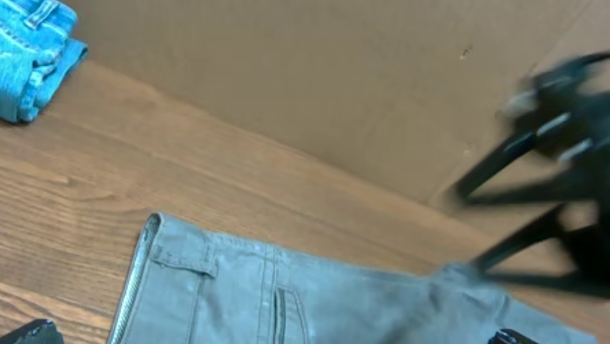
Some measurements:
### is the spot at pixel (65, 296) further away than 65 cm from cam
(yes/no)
no

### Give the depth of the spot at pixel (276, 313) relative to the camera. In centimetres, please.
Close to 32.2 cm.

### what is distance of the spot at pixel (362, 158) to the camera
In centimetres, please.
Around 65.7 cm.

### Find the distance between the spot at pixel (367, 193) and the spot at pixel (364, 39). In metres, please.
Straight line: 0.206 m.

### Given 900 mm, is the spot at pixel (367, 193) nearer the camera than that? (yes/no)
yes

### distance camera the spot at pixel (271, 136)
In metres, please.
About 0.626 m from the camera.

